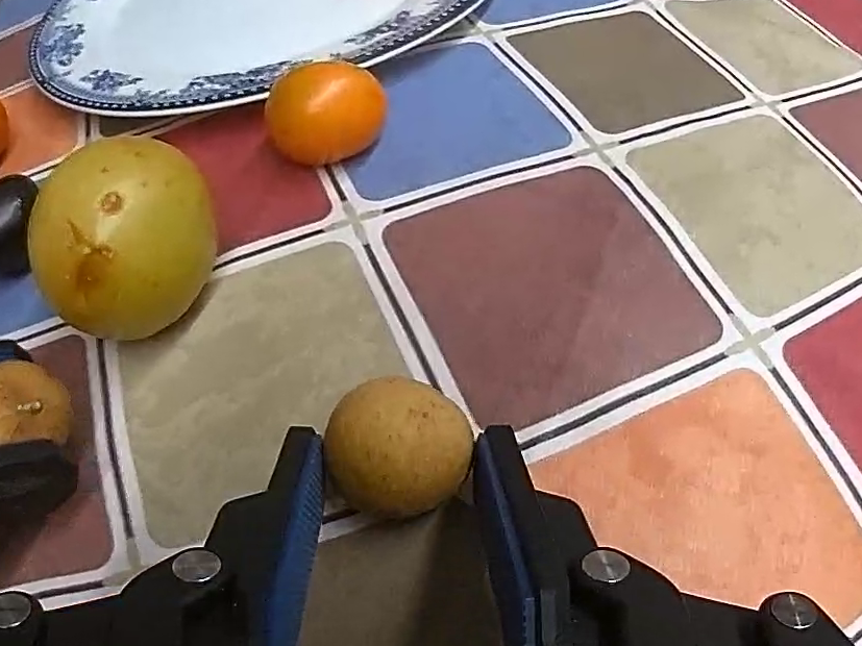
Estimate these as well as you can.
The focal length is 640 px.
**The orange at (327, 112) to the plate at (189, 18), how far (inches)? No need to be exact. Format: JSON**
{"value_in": 5}

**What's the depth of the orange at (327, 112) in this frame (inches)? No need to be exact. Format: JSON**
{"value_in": 7}

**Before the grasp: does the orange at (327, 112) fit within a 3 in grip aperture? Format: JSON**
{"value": true}

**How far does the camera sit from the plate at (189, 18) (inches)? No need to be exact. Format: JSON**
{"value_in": 10}

